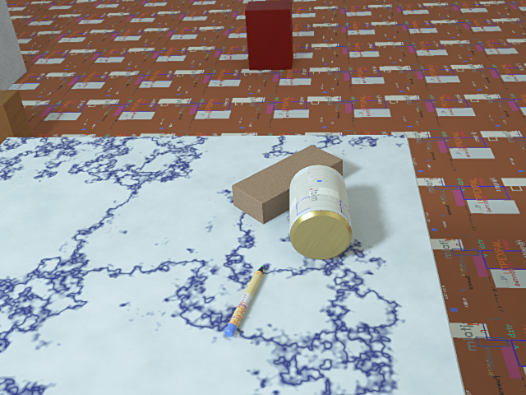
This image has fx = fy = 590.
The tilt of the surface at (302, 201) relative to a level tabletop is 36°.
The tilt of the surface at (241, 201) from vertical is 0°.
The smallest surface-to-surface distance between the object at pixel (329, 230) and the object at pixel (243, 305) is 42 millimeters.
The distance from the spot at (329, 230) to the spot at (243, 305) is 134 millimeters.
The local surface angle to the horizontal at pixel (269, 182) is 0°.
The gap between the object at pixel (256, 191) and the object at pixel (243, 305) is 87 millimeters.
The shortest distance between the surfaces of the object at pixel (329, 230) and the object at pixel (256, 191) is 4 millimeters.
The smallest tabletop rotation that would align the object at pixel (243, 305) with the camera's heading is 21°.
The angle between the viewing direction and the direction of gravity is 56°.
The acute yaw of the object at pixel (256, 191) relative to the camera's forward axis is 51°.
